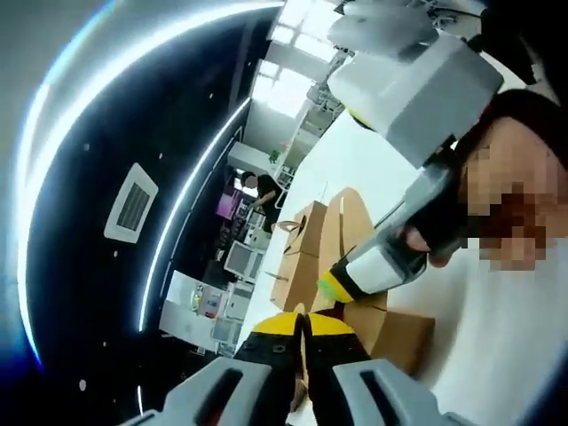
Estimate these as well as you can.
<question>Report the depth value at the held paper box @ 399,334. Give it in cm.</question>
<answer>The held paper box @ 399,334 sits about 10.7 cm away.</answer>
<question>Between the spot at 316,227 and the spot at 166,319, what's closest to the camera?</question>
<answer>Going with the spot at 316,227.</answer>
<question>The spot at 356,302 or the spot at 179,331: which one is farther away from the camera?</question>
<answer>The spot at 179,331, it's more distant.</answer>
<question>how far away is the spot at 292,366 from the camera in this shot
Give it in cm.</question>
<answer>I'd say 6.1 cm.</answer>
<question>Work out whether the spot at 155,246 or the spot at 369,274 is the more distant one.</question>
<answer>I'd go with the spot at 155,246.</answer>
